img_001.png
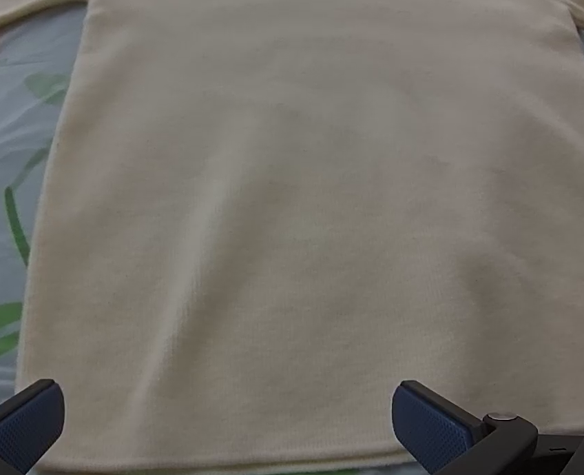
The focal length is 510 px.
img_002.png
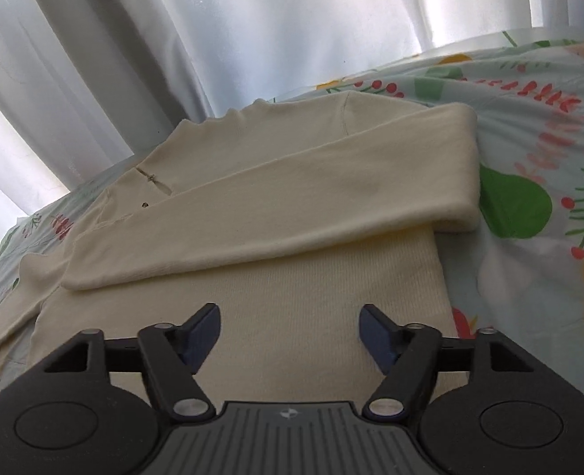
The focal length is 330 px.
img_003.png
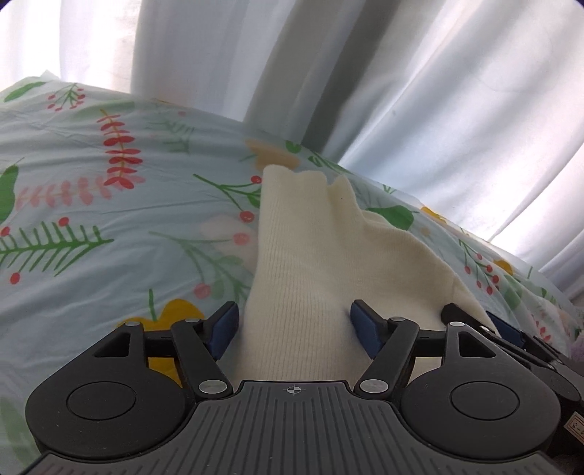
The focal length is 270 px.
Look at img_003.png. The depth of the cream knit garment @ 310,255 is 0.166 meters.
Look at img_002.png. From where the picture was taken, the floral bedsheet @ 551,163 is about 0.178 meters away.
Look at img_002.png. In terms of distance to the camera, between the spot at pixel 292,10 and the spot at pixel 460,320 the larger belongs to the spot at pixel 292,10.
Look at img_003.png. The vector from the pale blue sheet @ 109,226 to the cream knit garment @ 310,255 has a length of 0.147 meters.
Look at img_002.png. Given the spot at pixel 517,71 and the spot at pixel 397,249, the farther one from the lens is the spot at pixel 517,71.
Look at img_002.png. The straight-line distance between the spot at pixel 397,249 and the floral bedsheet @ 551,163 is 0.138 meters.
